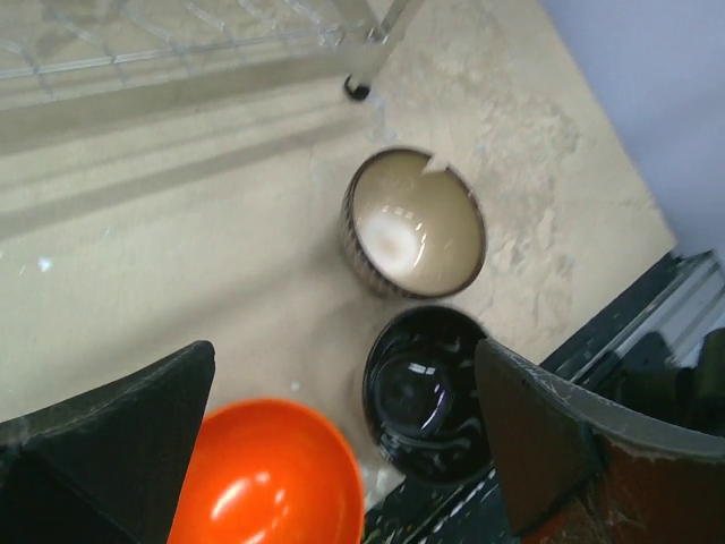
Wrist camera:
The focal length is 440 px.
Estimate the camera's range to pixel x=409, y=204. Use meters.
About 0.353 meters.
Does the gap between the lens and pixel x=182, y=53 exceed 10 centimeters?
yes
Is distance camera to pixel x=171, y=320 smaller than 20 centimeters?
no
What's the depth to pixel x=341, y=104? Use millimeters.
Somewhere near 380 millimeters.
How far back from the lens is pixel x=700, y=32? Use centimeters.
The depth is 49.6 centimeters.
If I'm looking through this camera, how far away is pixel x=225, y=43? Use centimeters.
Pixel x=225, y=43 sits about 34.5 centimeters away.
